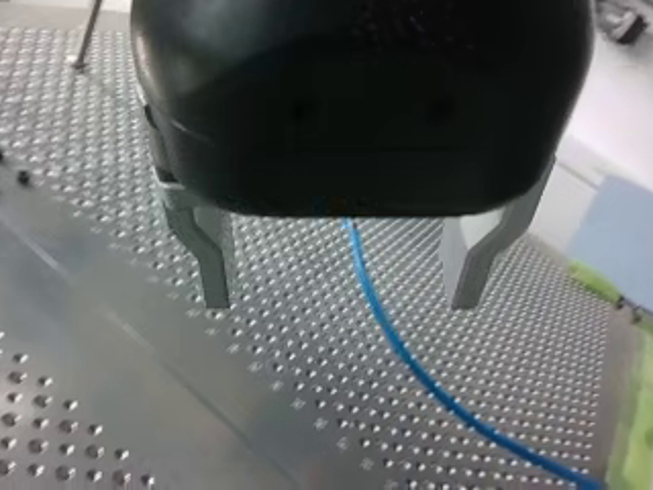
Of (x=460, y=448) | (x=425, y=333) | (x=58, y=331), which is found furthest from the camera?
(x=425, y=333)

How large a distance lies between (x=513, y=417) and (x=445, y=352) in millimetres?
79

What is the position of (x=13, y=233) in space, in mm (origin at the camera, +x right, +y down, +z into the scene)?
(-213, -8, 413)

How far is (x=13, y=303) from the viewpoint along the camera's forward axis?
0.367 meters

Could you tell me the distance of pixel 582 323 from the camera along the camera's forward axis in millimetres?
799

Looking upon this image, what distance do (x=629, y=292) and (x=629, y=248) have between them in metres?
0.162

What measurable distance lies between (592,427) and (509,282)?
0.735 ft

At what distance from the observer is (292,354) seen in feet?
1.517

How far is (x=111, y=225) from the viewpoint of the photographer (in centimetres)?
47.4

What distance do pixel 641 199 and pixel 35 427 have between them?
4.219 feet

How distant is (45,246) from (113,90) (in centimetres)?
29.1

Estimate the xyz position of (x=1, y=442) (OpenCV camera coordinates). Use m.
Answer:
(-0.160, 0.097, 0.297)

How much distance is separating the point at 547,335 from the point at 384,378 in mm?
302

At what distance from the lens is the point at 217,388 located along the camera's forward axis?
397mm

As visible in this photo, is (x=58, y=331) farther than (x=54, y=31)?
No

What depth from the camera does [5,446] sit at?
0.295 meters

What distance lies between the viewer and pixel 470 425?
1.611 ft

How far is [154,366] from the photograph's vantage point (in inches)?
15.12

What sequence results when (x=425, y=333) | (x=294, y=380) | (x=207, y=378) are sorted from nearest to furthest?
1. (x=207, y=378)
2. (x=294, y=380)
3. (x=425, y=333)

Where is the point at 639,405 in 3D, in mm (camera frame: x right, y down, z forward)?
(340, 175, 691)

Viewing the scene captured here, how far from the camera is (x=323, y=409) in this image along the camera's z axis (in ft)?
1.417

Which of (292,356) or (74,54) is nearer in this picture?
(292,356)

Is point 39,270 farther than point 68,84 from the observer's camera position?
No
